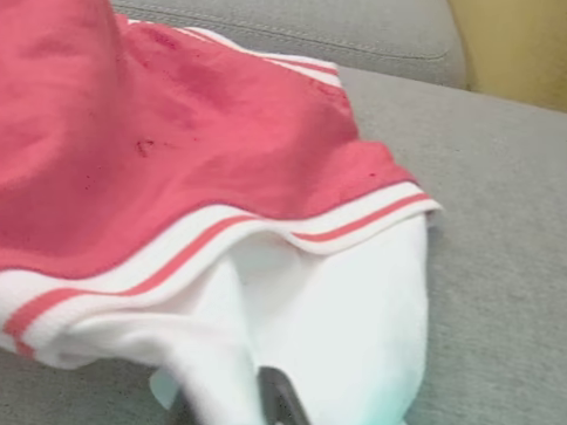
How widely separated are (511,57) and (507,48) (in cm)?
1.8

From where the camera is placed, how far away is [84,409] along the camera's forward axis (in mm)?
121

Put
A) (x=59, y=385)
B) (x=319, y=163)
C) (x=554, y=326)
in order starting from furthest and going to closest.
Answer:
(x=319, y=163)
(x=554, y=326)
(x=59, y=385)

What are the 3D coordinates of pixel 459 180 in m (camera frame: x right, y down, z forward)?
(0.068, -0.011, 0.238)

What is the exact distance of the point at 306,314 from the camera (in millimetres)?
148

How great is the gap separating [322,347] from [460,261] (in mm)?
74

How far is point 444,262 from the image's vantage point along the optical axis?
19.0cm

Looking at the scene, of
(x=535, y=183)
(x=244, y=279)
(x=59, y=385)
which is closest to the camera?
(x=59, y=385)

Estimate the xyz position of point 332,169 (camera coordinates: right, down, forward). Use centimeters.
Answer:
(1.6, -1.4, 20.6)

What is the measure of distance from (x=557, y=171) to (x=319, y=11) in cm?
32.9

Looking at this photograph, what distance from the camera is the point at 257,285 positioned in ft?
0.496

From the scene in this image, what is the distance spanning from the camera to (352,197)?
193 mm

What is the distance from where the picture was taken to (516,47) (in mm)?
540

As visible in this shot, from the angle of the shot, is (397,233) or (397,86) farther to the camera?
(397,86)

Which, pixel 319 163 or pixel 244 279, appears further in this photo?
pixel 319 163

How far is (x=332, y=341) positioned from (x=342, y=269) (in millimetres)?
30

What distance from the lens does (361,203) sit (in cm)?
19.0

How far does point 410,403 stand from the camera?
0.140 metres

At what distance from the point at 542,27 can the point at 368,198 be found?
38.5cm

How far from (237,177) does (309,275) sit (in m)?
0.038

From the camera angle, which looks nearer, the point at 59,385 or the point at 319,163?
the point at 59,385

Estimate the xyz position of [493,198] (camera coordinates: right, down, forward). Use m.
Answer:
(0.079, -0.004, 0.231)

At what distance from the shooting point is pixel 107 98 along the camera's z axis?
0.156 m
